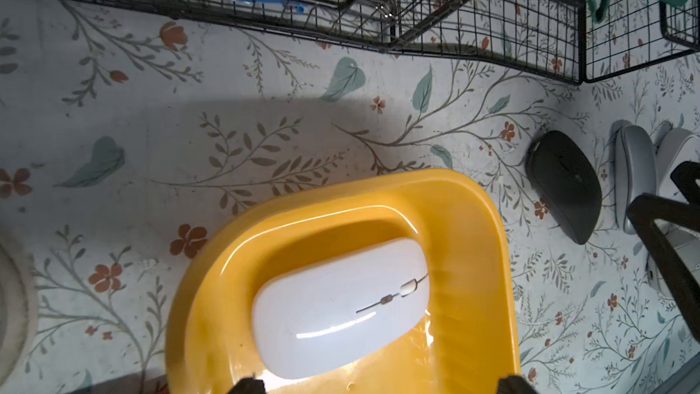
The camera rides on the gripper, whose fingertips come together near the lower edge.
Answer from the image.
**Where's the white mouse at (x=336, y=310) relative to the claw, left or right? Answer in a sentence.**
To center on the white mouse at (x=336, y=310), the arm must translate left.

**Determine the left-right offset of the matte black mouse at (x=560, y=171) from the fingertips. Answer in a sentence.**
To line the gripper up with the matte black mouse at (x=560, y=171), it needs to move 0.157 m to the right.

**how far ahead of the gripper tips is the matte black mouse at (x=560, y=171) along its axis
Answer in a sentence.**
Moving straight along its axis, the tool tip reaches the level of the matte black mouse at (x=560, y=171) after 0.199 m.

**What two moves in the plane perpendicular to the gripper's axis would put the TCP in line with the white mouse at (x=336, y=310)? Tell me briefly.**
Go 0.021 m to the left and 0.035 m down.

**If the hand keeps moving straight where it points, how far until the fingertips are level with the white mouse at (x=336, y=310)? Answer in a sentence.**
The approach-axis offset between the TCP and the white mouse at (x=336, y=310) is 0.069 m.

